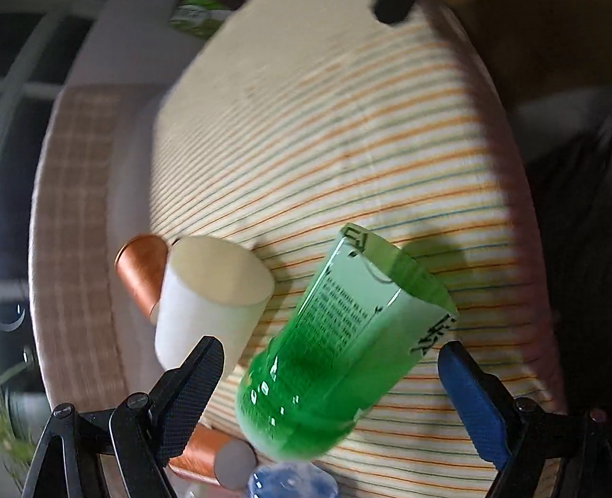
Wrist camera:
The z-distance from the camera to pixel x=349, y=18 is 17cm.
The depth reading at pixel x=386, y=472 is 14cm.
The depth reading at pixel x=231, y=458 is 22cm.
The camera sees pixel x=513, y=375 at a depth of 10cm.
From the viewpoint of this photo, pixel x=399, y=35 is 14cm away.
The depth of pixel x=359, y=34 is 16cm.
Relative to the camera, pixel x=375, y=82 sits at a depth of 16cm.
